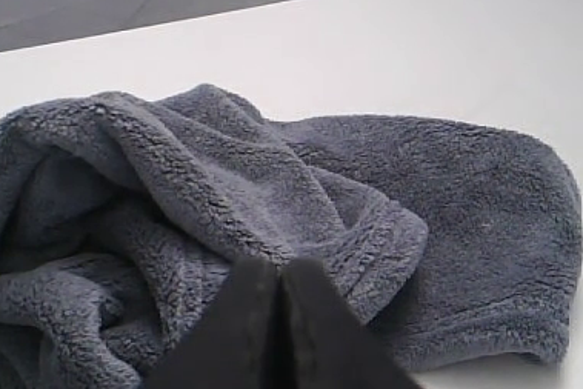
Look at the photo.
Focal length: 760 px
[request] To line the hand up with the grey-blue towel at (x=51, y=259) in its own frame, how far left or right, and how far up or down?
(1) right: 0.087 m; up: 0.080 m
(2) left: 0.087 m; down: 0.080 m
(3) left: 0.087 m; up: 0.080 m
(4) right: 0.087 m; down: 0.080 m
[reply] 2
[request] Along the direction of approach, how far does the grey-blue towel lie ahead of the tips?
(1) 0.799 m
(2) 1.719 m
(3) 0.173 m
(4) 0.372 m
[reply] 3
